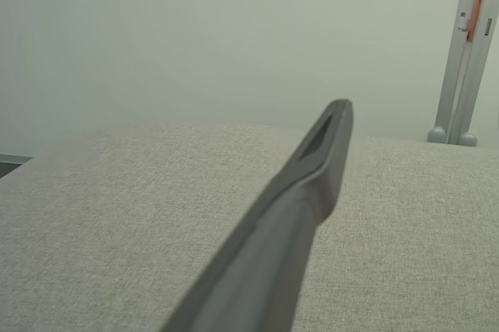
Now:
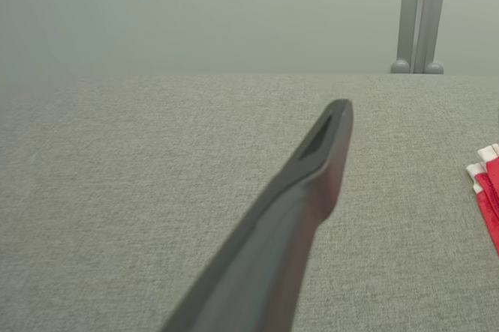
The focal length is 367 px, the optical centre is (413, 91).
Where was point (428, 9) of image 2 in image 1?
[467, 84]
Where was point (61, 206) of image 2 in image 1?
[176, 228]
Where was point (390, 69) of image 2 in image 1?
[427, 136]
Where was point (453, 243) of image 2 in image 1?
[481, 299]
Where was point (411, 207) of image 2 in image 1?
[448, 264]
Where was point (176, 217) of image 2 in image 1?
hidden
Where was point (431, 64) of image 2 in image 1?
[465, 134]
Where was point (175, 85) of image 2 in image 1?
[257, 136]
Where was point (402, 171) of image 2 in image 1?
[441, 232]
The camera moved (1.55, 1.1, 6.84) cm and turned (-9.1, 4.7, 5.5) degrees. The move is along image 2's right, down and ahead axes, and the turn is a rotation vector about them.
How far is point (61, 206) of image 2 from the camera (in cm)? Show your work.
Match in image 1: (176, 228)
Lens distortion: too large to triangulate
Depth by eye ≈ 21.8 cm
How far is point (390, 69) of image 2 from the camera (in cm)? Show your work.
Match in image 1: (427, 136)
Lens distortion: small
With the camera's turn undone = (427, 136) rotated by (9.1, -4.7, -5.5) degrees = (398, 77)
Parallax in x = 398 - 390 = 8 px, too small to triangulate
Depth by eye ≈ 77.0 cm
